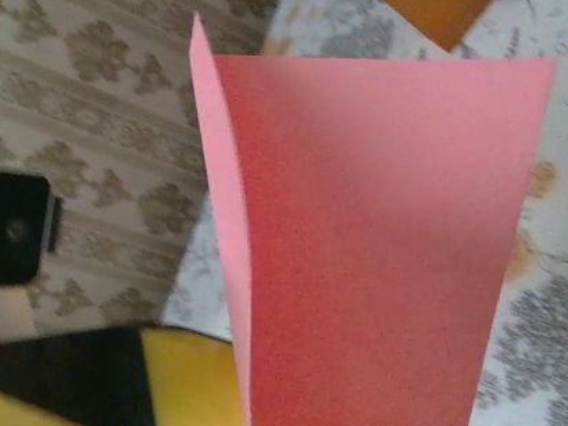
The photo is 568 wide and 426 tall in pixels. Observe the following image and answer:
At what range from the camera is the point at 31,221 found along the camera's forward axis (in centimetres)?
18.4

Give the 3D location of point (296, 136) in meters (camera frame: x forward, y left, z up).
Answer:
(0.104, -0.002, 0.014)

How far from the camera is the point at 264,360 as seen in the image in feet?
0.35

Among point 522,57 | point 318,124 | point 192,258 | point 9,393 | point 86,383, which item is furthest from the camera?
point 192,258

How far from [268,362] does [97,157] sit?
56.0 centimetres

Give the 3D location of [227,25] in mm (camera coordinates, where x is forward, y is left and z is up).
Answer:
(665, 69, 223)

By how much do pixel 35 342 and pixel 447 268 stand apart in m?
0.14

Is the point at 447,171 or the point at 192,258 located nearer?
the point at 447,171

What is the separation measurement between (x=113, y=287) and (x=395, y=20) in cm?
44.1

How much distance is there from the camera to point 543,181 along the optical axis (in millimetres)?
268

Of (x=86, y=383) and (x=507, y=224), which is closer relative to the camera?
(x=507, y=224)

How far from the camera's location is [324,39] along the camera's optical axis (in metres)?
0.50

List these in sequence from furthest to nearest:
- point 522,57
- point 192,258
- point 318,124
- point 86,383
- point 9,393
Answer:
point 192,258, point 522,57, point 86,383, point 9,393, point 318,124

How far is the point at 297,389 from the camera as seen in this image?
0.363 ft

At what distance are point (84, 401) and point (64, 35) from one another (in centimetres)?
49.6

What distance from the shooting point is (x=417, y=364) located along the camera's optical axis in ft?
0.38

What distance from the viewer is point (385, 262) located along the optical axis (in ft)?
0.36

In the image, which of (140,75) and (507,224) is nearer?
(507,224)

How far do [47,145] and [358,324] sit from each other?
56.3 centimetres

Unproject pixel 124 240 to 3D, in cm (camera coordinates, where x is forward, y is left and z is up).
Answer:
(64.9, 19.5, -3.4)

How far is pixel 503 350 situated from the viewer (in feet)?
0.83

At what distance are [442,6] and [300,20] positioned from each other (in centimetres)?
23.0

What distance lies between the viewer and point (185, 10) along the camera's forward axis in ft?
2.10
